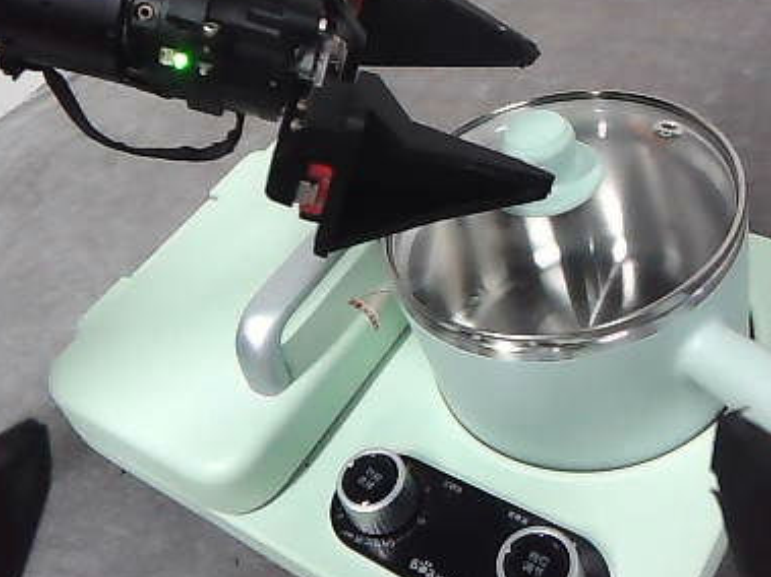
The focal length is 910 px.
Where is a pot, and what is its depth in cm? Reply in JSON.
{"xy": [538, 360], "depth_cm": 35.6}
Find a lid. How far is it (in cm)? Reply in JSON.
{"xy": [664, 167], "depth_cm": 39.3}
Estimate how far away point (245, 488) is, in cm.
43.3
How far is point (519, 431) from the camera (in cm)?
39.6
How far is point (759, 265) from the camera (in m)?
0.456
